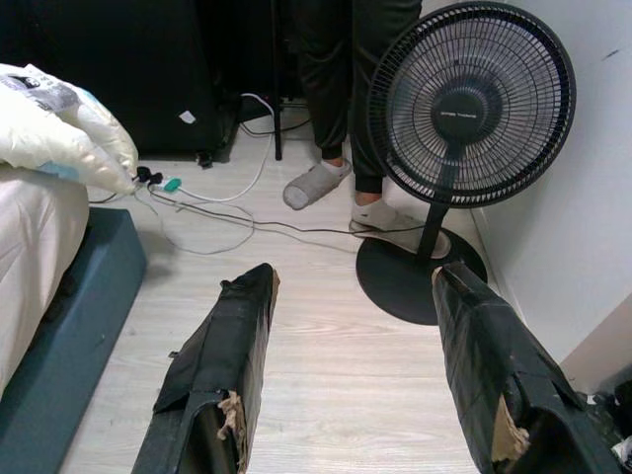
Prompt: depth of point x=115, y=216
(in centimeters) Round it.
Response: The camera sees point x=115, y=216 at a depth of 86 centimeters.

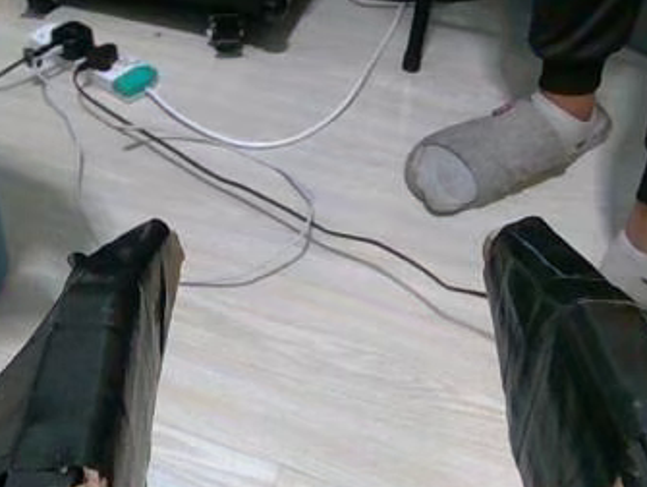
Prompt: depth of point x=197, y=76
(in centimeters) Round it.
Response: The camera sees point x=197, y=76 at a depth of 97 centimeters.

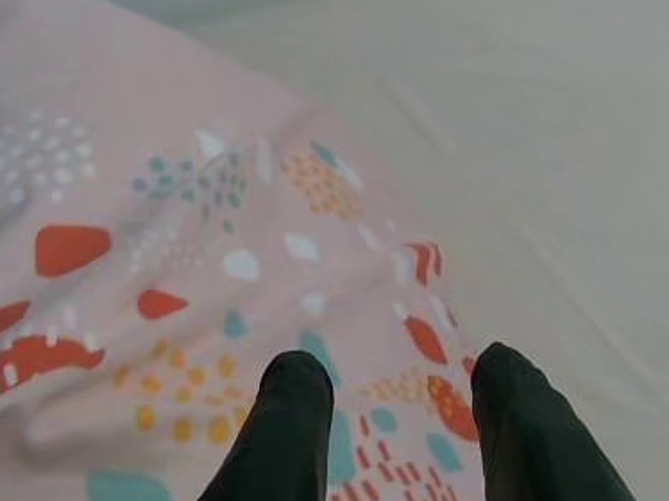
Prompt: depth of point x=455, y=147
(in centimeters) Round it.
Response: The camera sees point x=455, y=147 at a depth of 66 centimeters.

